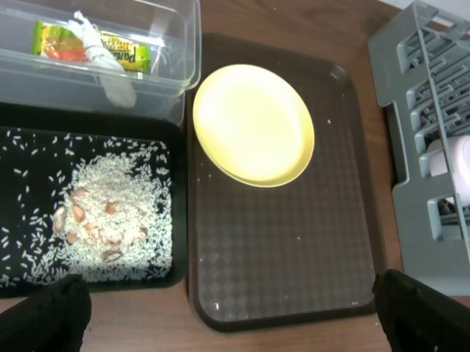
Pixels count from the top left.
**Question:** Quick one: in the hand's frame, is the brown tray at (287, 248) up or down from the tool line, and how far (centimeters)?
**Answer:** 20.2 centimeters down.

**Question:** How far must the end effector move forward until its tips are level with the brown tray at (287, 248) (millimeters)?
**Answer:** 268 millimeters.

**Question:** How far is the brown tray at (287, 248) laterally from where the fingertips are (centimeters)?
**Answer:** 7.7 centimeters to the right.

